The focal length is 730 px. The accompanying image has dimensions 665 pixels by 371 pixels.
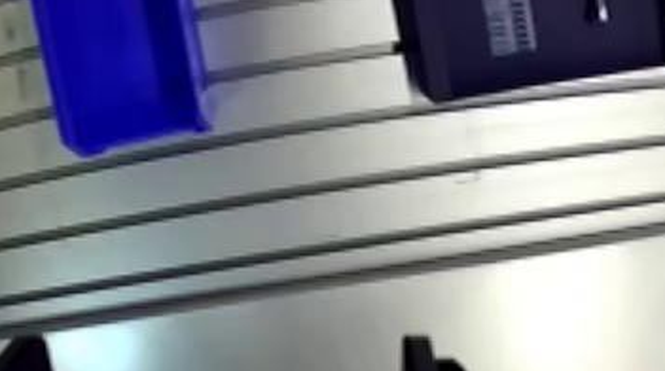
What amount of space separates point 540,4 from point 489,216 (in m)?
0.176

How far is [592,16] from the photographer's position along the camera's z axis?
53.3 centimetres

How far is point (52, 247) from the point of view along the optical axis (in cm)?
57.3

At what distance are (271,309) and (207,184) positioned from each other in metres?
0.114

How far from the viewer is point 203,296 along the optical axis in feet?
1.933

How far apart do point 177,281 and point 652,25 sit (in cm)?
44.2

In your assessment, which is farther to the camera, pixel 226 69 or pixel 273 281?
pixel 273 281

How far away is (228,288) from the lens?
1.935 feet

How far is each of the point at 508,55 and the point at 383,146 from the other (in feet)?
0.396

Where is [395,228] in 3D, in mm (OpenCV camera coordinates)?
(50, 34, 581)

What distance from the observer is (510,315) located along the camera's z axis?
595 millimetres

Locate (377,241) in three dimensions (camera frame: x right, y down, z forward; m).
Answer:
(0.037, 0.045, 0.588)

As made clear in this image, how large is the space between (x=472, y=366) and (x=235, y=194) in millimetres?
249

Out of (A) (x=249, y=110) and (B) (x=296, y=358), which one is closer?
(A) (x=249, y=110)

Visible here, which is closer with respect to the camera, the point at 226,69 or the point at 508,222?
the point at 226,69

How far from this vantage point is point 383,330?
59.2 cm

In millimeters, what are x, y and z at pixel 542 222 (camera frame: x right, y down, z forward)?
(175, 29, 588)

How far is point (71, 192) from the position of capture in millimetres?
563

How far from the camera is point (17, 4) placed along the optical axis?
0.524 metres

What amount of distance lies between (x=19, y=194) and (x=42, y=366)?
0.445 meters

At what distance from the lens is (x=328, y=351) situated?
59.5 cm
